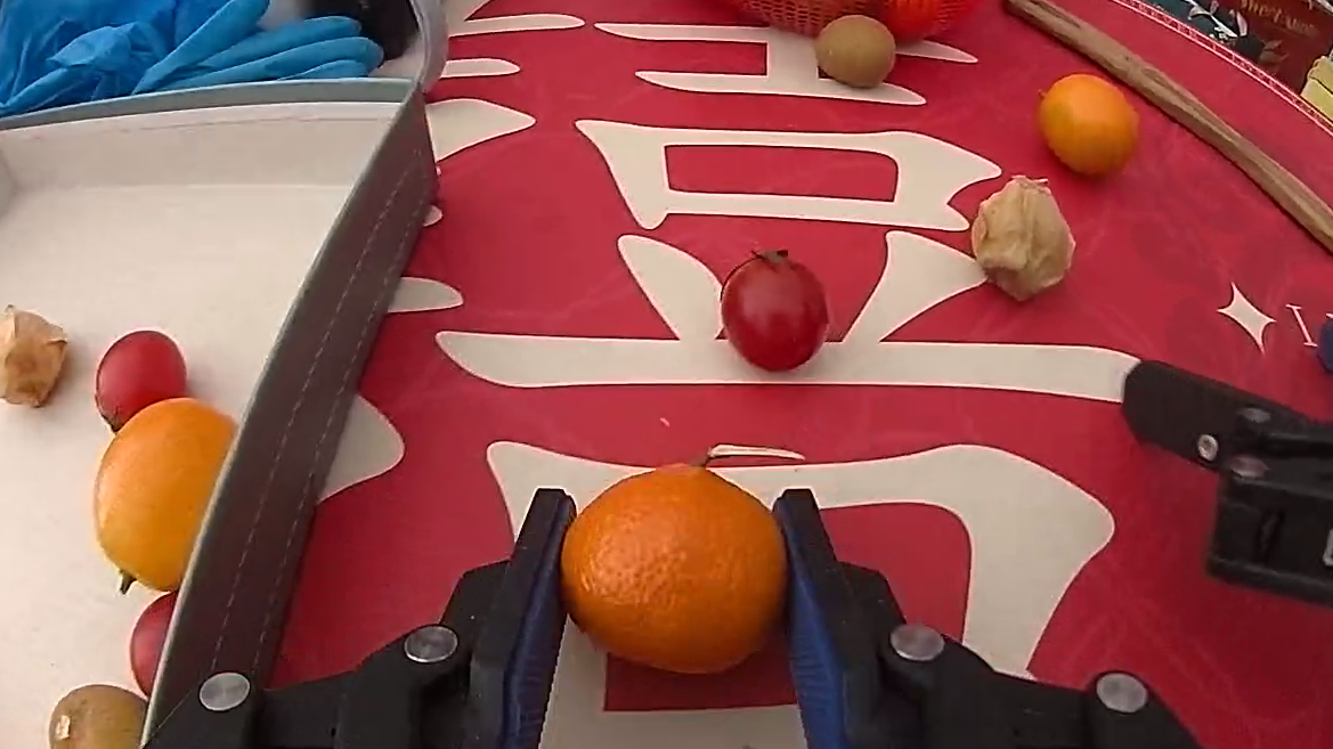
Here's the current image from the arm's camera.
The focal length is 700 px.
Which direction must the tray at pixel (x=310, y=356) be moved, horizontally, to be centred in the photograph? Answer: Right
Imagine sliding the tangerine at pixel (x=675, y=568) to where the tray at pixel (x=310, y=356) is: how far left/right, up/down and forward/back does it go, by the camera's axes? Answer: Left 0.068 m, then up 0.029 m, then forward 0.026 m
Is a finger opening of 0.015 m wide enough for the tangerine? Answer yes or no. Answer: No
